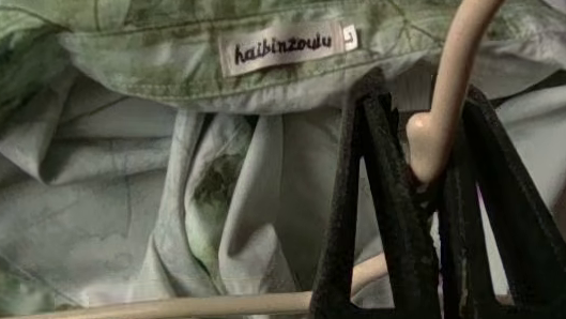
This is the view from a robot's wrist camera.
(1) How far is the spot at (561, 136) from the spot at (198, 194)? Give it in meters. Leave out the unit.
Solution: 0.166
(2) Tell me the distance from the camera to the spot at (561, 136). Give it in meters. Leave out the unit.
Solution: 0.308
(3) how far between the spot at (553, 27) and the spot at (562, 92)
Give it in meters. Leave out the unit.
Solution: 0.030
